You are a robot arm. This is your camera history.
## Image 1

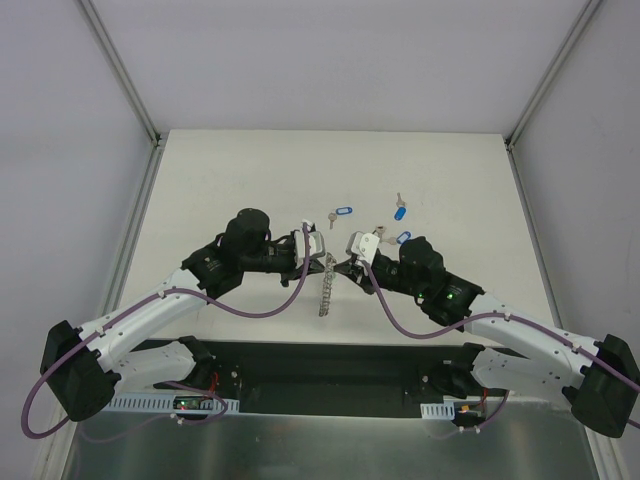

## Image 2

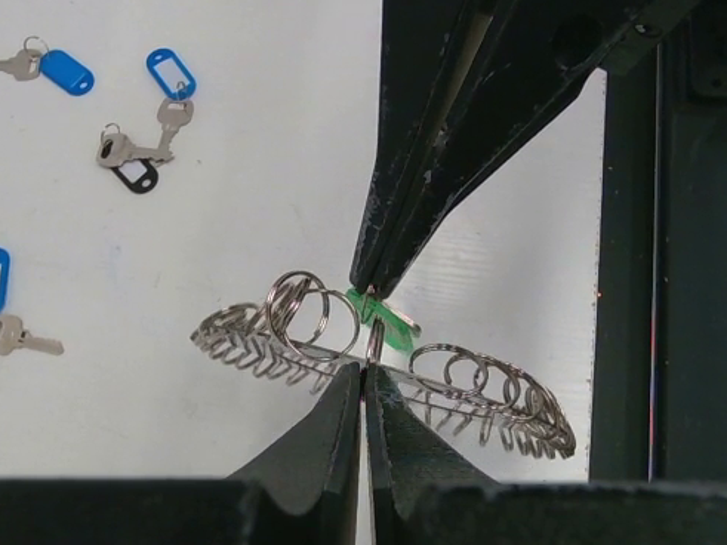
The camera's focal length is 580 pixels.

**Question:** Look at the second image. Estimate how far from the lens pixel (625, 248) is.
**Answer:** 349 mm.

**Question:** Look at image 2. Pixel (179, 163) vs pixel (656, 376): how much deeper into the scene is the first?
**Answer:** 72 mm.

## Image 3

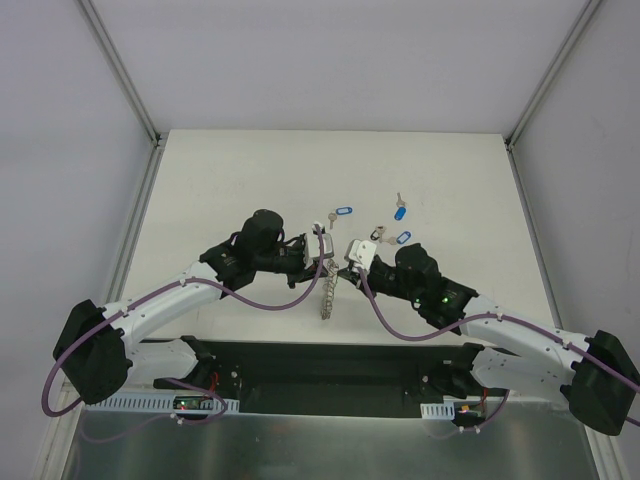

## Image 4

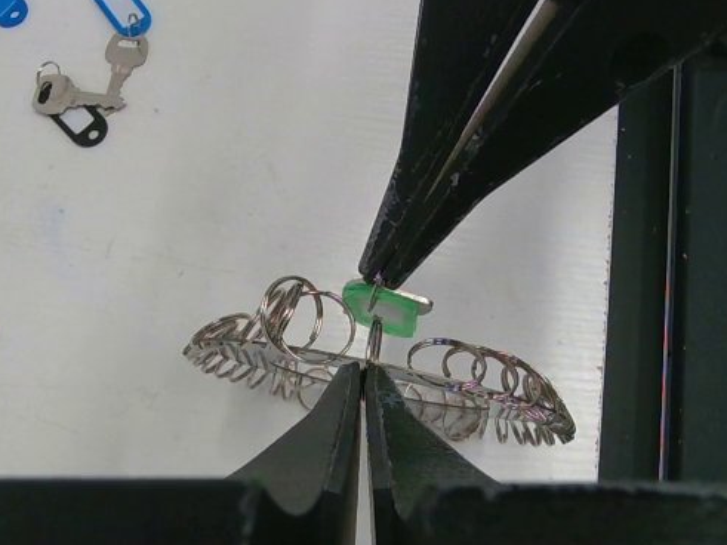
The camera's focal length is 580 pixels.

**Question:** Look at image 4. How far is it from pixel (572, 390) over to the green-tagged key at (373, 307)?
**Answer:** 178 mm.

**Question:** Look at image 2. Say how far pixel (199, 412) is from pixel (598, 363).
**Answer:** 233 mm.

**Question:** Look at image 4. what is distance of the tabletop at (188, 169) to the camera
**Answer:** 328 mm.

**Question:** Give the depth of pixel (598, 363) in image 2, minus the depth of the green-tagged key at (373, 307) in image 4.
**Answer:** 176 mm.

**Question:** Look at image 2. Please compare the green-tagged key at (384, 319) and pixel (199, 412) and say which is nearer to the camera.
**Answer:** The green-tagged key at (384, 319).

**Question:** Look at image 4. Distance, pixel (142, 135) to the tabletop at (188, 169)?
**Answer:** 35 mm.

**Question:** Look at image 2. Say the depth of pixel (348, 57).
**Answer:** 407 mm.

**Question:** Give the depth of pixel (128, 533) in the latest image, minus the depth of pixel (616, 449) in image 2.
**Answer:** -280 mm.

